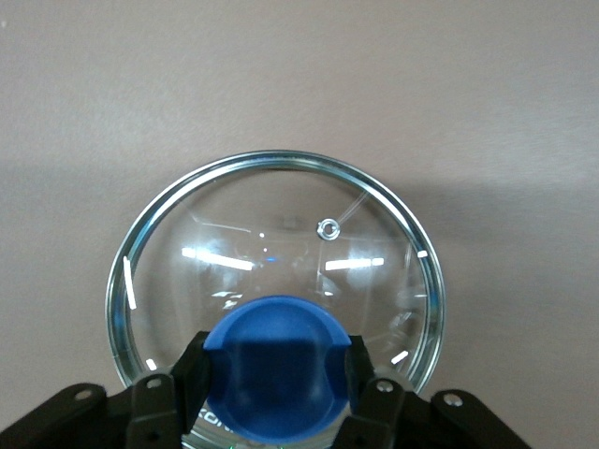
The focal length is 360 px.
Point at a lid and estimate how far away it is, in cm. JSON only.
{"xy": [260, 224], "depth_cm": 18.6}
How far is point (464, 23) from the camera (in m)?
0.18
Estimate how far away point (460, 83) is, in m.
0.19
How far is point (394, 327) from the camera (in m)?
0.19
